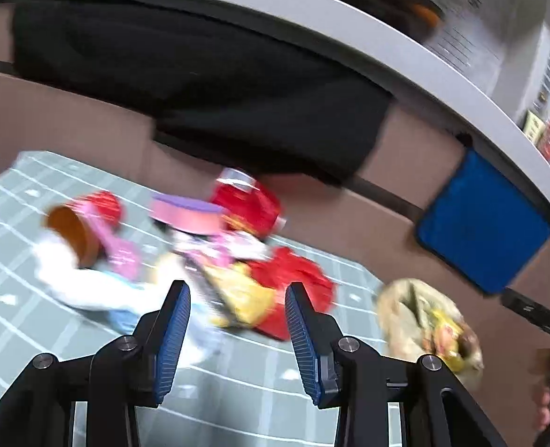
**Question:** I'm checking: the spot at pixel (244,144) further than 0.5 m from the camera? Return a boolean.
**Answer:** False

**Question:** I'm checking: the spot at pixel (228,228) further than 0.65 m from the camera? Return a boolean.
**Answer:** False

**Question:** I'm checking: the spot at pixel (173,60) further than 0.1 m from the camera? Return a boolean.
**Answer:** True

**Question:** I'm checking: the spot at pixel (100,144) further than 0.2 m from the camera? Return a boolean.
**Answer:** True

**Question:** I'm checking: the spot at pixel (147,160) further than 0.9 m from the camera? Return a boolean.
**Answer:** False

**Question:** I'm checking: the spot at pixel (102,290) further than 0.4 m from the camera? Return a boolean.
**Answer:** False

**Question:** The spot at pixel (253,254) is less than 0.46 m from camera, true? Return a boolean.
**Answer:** True

